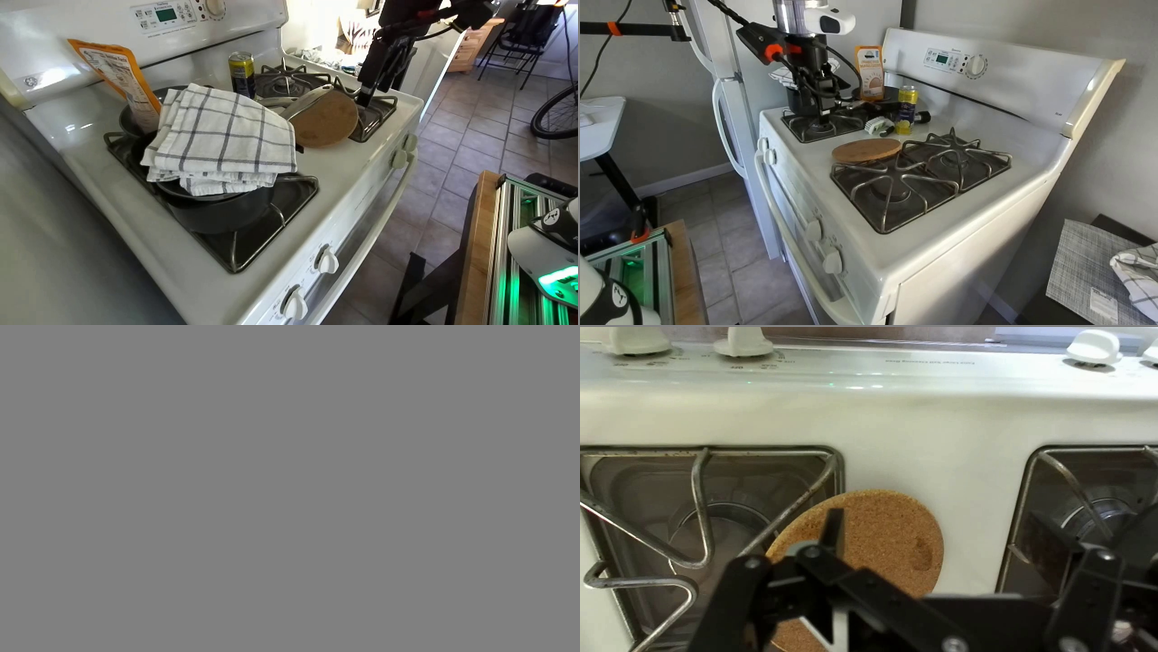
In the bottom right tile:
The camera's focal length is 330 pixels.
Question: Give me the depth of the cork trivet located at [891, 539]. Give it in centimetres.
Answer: 29.1 centimetres

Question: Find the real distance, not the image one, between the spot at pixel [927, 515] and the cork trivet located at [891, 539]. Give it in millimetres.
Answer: 39 millimetres

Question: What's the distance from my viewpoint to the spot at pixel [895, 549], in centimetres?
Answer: 29.7 centimetres

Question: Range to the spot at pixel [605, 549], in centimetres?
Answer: 29.4 centimetres

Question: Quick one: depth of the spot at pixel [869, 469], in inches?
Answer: 11.3 inches

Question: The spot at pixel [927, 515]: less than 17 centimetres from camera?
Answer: no

